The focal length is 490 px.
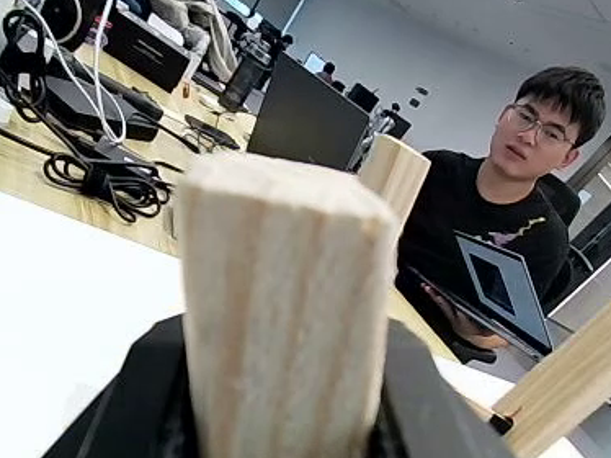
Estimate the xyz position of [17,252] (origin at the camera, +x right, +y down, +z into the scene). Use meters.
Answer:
(-0.226, 0.019, 0.380)

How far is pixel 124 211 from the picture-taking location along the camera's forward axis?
1.847ft

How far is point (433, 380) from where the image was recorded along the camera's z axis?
0.066m

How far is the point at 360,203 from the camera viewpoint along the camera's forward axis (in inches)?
2.32

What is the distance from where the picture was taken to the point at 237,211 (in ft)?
0.185

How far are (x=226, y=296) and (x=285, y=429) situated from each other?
0.76 inches

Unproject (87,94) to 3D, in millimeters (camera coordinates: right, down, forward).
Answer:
(-302, -183, 708)

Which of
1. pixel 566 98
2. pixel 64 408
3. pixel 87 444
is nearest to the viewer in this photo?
pixel 87 444

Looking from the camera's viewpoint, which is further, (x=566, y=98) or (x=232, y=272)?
(x=566, y=98)

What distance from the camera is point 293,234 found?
5.7 cm

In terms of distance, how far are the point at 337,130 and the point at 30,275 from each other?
59.7cm

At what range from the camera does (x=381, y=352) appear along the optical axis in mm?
61

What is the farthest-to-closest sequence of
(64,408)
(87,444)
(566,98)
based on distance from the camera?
(566,98) → (64,408) → (87,444)

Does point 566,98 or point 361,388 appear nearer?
point 361,388

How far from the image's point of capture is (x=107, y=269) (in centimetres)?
44.1

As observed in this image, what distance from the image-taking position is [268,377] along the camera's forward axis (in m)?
0.060

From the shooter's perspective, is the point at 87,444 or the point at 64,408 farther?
the point at 64,408

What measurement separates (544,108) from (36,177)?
930 mm

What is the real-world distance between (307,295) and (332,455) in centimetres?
2.3

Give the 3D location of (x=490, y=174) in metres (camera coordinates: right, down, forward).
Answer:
(0.401, -0.113, 1.128)

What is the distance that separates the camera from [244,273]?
5.8 cm
